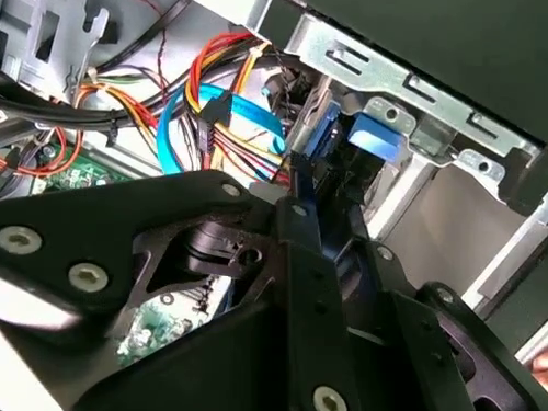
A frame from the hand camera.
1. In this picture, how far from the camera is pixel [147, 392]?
about 6.0 centimetres
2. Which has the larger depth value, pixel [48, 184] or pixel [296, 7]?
pixel [48, 184]
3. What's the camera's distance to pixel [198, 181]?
about 10.8 centimetres
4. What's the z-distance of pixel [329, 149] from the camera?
about 16.2 centimetres
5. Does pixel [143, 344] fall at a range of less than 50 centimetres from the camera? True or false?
true
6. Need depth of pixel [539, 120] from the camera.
about 12.3 centimetres
